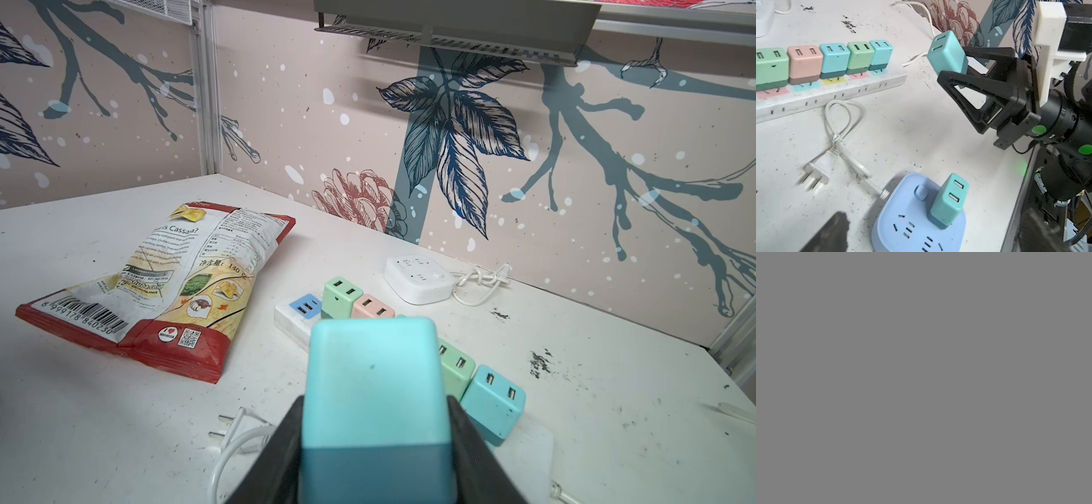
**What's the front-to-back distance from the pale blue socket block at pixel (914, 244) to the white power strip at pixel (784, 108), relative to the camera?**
around 0.044 m

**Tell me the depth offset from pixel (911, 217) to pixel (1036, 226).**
around -0.199 m

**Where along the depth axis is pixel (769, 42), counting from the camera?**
around 0.396 m

